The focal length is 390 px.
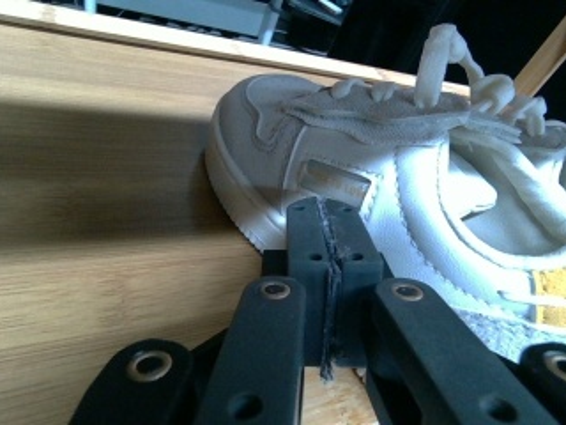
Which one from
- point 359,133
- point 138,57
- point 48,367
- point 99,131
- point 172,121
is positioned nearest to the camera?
point 48,367

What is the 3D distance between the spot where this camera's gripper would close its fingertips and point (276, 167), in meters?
0.02

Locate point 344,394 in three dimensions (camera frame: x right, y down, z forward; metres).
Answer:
(0.017, 0.051, 0.108)

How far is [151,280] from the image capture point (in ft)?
0.39

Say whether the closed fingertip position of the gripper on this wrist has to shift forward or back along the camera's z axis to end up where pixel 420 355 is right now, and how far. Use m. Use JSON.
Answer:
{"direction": "back", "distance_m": 0.057}

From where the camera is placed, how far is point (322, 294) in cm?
7.6

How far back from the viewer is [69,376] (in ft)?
0.30

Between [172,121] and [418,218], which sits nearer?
[418,218]

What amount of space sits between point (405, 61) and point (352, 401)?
158.0 centimetres

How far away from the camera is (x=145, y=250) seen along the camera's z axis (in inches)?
4.88

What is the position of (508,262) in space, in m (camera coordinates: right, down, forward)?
(0.067, 0.015, 0.114)

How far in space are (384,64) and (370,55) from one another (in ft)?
0.22

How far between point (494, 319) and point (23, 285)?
124mm

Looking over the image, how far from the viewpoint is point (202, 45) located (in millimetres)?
228

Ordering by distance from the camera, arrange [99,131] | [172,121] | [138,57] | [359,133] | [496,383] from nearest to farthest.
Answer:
[496,383] → [359,133] → [99,131] → [172,121] → [138,57]

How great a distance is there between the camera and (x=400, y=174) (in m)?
0.11

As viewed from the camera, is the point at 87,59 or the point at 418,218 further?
the point at 87,59

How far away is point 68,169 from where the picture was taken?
0.14 meters

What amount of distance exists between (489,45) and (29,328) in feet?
5.07

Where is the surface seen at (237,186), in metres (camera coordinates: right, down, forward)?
(-0.015, -0.008, 0.127)

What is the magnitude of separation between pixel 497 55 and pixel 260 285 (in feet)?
4.99

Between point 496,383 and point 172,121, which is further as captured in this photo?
point 172,121

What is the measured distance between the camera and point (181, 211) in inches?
5.52

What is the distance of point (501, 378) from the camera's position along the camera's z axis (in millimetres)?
50

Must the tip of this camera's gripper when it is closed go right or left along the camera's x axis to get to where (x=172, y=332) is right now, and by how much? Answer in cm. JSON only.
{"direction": "left", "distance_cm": 4.2}

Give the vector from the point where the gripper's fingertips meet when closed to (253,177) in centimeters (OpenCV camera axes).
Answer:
(-2.0, -1.3, 1.4)

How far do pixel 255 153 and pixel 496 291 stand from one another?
0.273 ft
